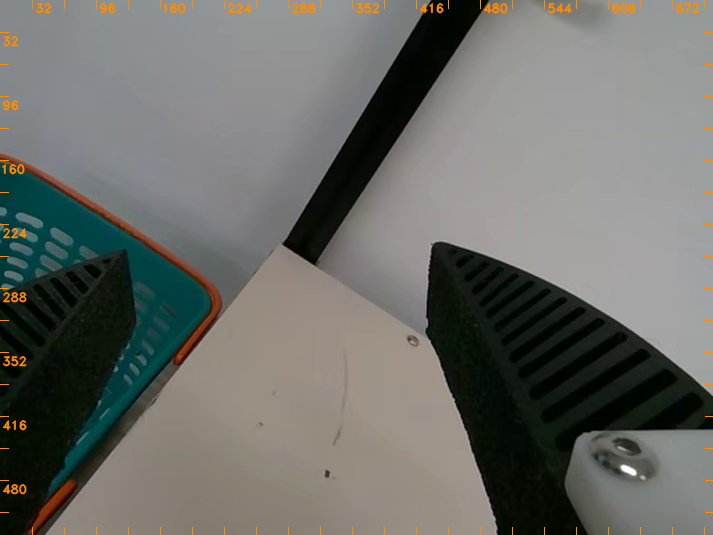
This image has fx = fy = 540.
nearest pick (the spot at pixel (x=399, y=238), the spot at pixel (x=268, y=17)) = The spot at pixel (x=268, y=17)
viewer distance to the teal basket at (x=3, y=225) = 54 centimeters
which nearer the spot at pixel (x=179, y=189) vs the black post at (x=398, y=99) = The black post at (x=398, y=99)
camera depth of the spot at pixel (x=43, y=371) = 9 centimeters
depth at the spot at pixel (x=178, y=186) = 64 centimeters
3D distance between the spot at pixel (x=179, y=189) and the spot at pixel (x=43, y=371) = 58 centimeters
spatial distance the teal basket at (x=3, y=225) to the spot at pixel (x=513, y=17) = 55 centimeters
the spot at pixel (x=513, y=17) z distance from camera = 50 centimeters
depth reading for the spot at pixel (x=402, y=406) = 49 centimeters
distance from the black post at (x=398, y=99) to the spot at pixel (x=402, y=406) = 28 centimeters
